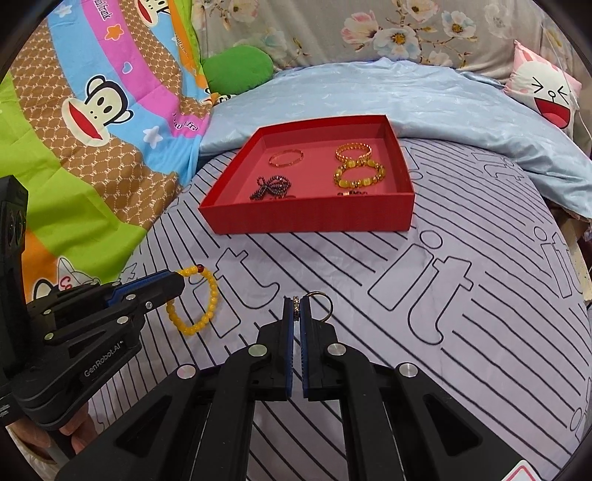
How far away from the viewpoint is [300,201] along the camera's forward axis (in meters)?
0.219

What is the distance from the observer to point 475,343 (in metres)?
0.135

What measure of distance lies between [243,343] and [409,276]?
16.4 cm

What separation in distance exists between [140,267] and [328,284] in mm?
284

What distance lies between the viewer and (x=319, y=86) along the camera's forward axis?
1.978ft

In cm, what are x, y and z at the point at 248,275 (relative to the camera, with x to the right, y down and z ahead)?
(-5.2, 2.8, 23.9)

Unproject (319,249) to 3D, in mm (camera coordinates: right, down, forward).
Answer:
(23, 1, 237)

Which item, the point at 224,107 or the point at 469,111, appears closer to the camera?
the point at 469,111

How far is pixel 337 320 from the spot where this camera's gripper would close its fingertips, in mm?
70

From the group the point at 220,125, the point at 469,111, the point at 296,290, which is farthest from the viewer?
the point at 220,125

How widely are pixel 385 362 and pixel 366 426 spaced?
0.420 feet

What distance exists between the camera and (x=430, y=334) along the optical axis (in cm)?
15.5

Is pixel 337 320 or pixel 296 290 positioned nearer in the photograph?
pixel 337 320

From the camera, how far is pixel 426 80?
1.776 ft

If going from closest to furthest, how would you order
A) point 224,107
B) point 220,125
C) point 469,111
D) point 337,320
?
point 337,320 < point 469,111 < point 220,125 < point 224,107

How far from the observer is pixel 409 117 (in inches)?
13.39

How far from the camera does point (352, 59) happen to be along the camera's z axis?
793 mm

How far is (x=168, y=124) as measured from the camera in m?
0.468

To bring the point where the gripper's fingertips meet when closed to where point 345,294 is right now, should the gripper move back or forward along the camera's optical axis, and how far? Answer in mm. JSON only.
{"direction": "forward", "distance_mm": 70}

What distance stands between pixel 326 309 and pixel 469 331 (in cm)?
13.0

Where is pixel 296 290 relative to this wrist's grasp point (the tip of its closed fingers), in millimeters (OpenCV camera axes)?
(-1, 2, 84)

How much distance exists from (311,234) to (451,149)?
303 mm

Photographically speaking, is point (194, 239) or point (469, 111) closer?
point (194, 239)

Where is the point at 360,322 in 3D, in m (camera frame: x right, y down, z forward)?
(0.053, 0.061, 0.180)

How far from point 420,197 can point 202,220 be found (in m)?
0.305

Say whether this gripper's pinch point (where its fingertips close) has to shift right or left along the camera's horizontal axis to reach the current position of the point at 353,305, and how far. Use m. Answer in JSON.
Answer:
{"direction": "right", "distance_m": 0.047}

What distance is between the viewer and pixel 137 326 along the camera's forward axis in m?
0.095
